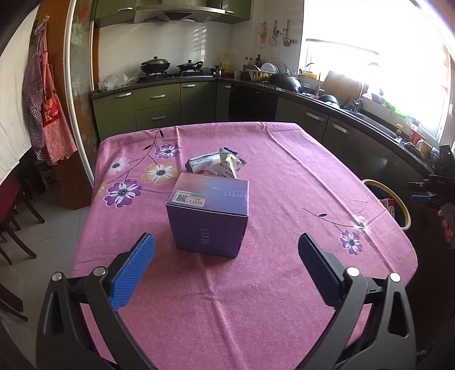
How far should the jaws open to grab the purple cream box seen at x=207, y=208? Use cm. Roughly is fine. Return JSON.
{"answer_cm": 7}
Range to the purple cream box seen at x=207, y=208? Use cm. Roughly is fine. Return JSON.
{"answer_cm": 15}
